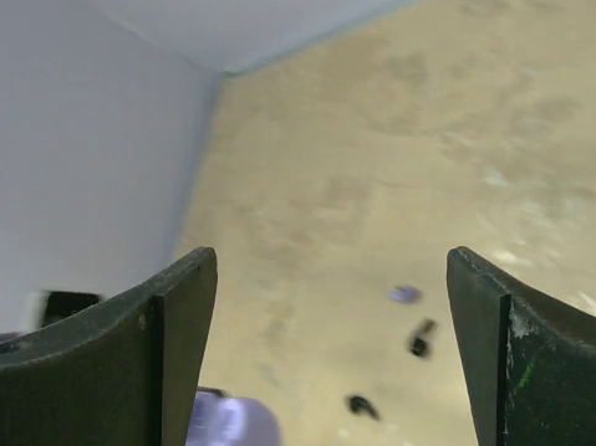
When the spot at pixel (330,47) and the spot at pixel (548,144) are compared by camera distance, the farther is the spot at pixel (330,47).
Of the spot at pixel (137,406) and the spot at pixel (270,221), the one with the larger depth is the spot at pixel (270,221).
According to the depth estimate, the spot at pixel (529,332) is 85mm from the camera.
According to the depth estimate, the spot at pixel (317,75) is 655mm from the camera.
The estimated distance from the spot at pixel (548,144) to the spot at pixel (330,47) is 363mm.
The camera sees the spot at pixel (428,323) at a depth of 414mm.
